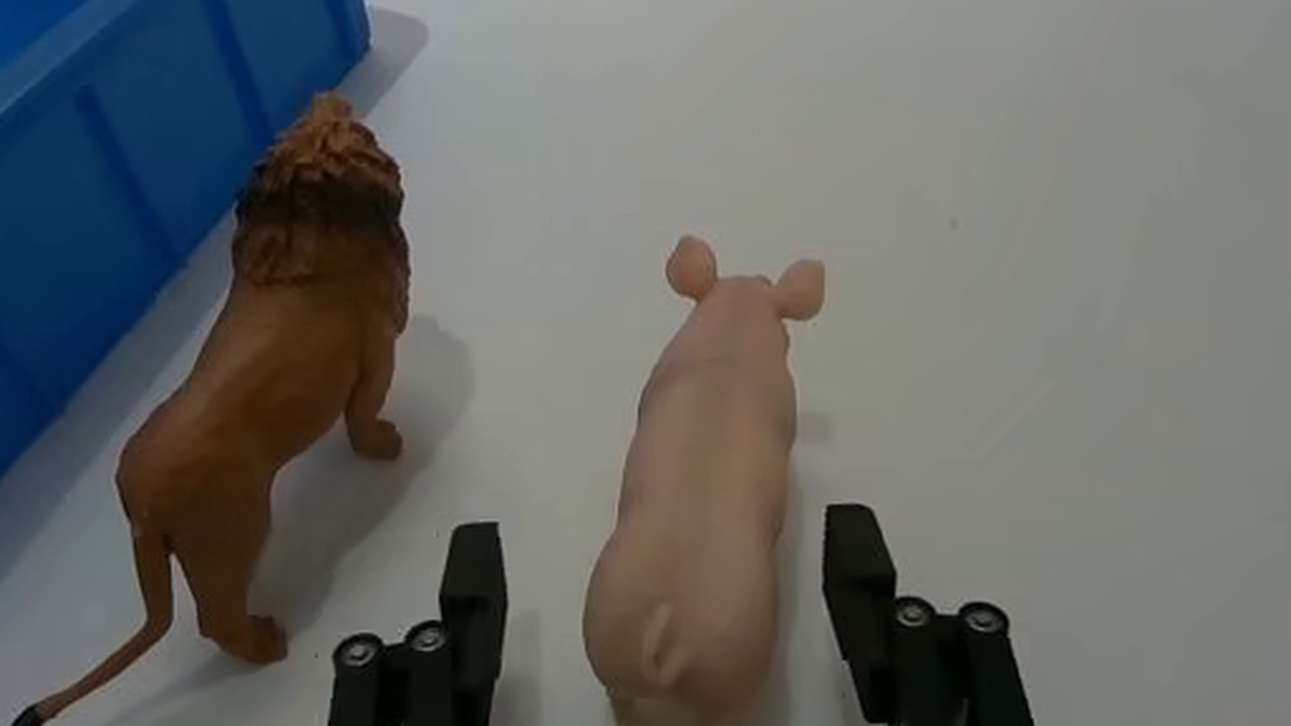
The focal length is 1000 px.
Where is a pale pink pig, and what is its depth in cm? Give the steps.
Position in the image: (704, 475)
Edges: (621, 488), (784, 511)
Size in pixels = √((784 - 621)² + (511 - 488)²) = 165 px
Real size ≈ 2.7 cm
Depth = focal length · real size / size in pixels = 1000 · 2.7 / 165 = 16.4 cm
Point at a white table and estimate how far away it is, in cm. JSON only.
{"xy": [1095, 69], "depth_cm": 31.1}
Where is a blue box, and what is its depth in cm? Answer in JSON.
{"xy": [64, 69], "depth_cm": 19.4}
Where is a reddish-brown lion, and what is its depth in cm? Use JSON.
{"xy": [291, 399], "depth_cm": 17.2}
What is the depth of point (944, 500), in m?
0.208
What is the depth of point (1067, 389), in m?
0.227
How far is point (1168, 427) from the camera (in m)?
0.218
